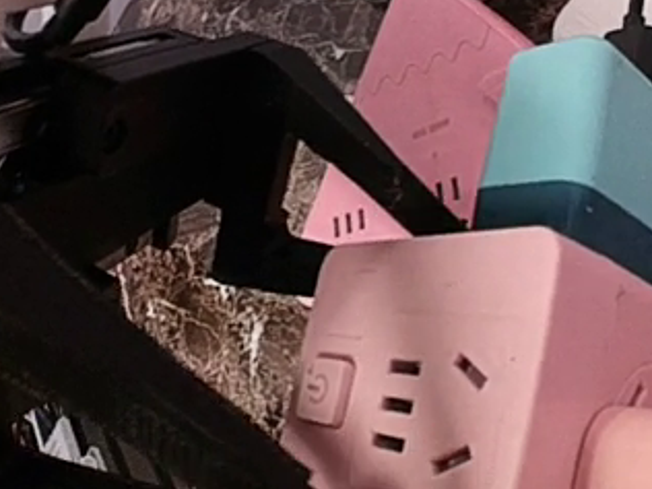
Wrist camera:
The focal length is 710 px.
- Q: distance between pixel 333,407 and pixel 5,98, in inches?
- 3.4 inches
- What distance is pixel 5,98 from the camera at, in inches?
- 5.0 inches
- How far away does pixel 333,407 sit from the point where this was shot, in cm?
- 12.2 centimetres
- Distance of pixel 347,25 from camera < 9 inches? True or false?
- false
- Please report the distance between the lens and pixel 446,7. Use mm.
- 242 millimetres
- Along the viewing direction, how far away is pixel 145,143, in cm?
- 14.9 centimetres
